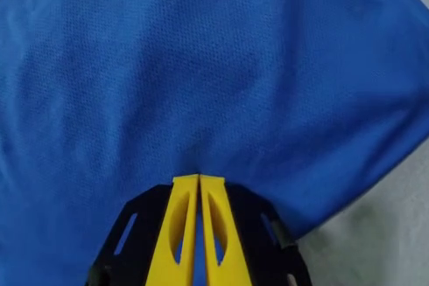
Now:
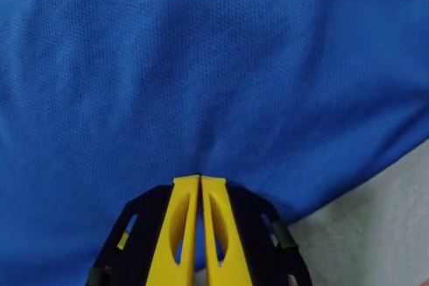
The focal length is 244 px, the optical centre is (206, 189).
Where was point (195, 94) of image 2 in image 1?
[177, 135]
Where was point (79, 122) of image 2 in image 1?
[75, 167]
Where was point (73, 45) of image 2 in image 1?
[64, 98]
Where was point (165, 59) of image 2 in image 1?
[146, 104]
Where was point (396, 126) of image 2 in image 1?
[380, 140]
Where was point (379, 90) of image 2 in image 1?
[358, 107]
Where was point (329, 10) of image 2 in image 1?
[297, 36]
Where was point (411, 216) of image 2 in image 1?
[413, 226]
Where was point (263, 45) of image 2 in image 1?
[236, 81]
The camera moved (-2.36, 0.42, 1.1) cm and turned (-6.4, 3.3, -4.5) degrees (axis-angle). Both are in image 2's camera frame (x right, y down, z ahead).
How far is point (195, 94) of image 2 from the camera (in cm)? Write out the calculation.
Same point in image 1: (177, 135)
Lens distortion: small
Without the rotation = (177, 135) rotated by (6.4, -3.3, 4.5) degrees = (167, 102)
Shift in x = 167 − 195 = -28 px
Pixels from centre = 167 − 206 = -39 px
Depth = (focal length × move right − pixels from centre × move ahead) / shift = (244 × (-2.36) − (-39) × 1.1) / (-28) = (-575.84 − (-42.9)) / (-28) = -532.94 / (-28) = 19.0 cm
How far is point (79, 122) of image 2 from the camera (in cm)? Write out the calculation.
Same point in image 1: (75, 167)
Lens distortion: too large to triangulate
Depth by eye ≈ 19.3 cm
